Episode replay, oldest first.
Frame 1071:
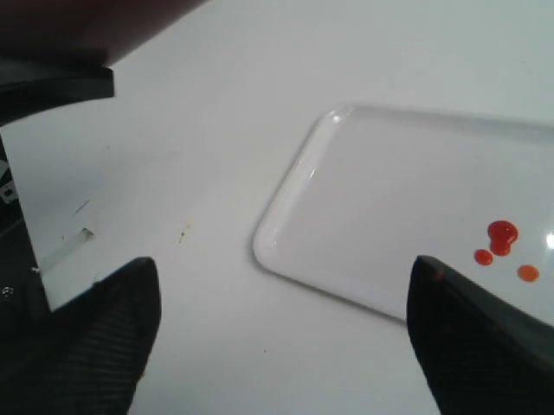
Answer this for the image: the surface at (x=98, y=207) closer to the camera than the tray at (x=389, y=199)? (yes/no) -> no
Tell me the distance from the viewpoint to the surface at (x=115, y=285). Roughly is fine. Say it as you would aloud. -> ten centimetres
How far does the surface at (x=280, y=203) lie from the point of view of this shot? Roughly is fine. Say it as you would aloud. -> thirty-nine centimetres
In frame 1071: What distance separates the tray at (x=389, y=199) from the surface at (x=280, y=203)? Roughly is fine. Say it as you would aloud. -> ten centimetres
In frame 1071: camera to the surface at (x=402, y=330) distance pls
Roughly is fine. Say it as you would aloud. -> twenty-nine centimetres
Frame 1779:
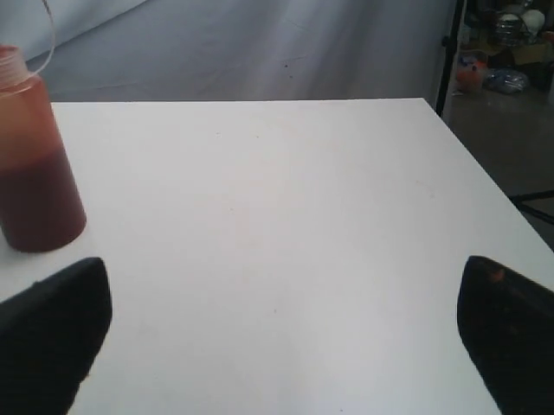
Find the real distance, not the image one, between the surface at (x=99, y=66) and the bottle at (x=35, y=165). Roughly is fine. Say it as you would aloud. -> ninety-one centimetres
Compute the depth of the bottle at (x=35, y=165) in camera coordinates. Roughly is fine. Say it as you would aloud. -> thirty-five centimetres
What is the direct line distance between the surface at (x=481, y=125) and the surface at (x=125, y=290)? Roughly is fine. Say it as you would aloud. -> two hundred twenty-nine centimetres
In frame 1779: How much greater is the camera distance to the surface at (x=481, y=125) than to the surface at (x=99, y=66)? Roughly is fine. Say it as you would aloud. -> one hundred nine centimetres
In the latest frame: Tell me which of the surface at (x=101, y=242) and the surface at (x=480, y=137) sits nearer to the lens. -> the surface at (x=101, y=242)
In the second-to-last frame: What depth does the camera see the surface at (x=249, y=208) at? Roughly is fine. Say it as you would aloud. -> forty centimetres
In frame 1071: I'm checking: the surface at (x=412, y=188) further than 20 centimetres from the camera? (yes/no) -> yes
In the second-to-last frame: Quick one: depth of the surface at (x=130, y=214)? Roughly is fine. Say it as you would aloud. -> forty-five centimetres
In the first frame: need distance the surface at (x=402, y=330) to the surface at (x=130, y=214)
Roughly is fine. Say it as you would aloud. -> thirty centimetres
